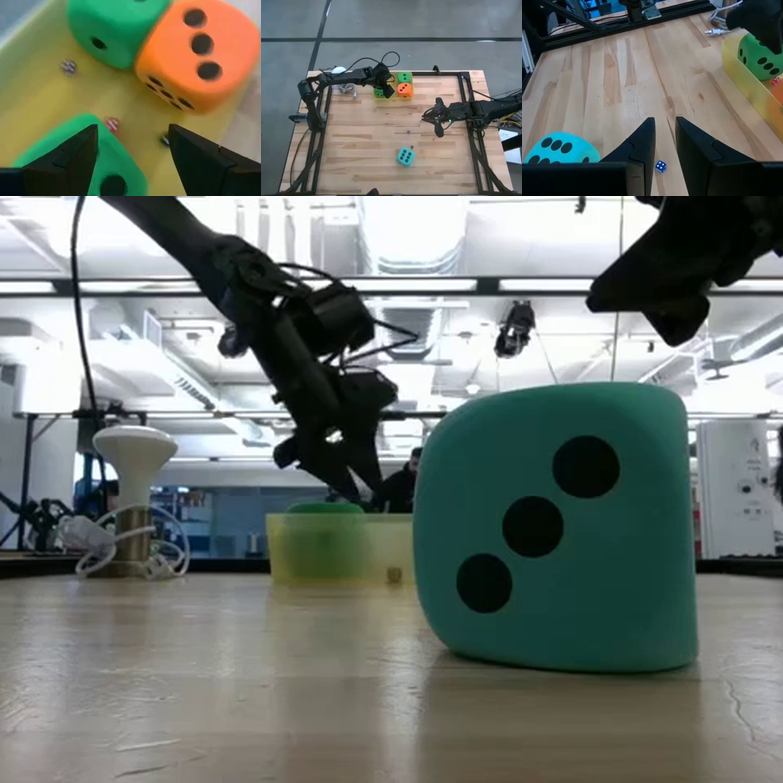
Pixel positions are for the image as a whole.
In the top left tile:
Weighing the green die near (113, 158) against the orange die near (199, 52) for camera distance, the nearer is the green die.
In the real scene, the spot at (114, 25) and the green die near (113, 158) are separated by ten centimetres, point to point.
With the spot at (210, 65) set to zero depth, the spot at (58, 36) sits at eight centimetres.
